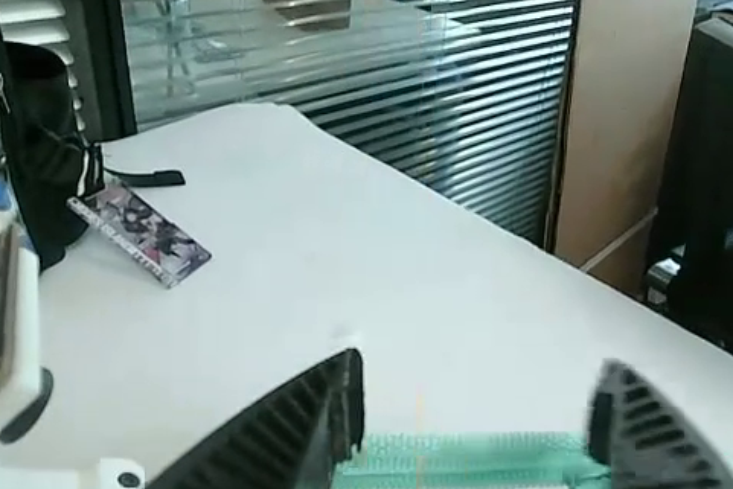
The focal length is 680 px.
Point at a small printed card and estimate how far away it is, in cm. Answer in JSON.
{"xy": [142, 235], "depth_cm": 51.9}
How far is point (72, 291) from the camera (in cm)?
48.8
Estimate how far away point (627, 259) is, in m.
1.385
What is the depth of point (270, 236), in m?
0.567
